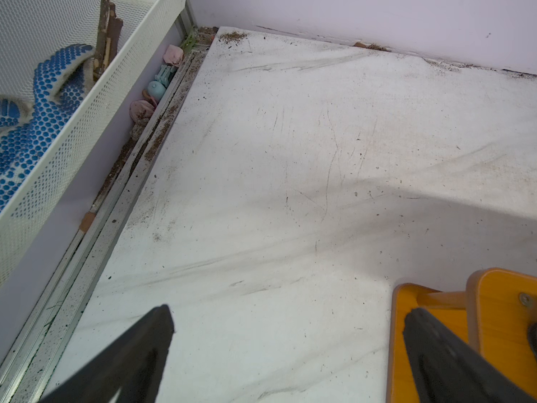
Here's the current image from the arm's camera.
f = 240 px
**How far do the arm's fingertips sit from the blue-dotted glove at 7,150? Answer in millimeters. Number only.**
272

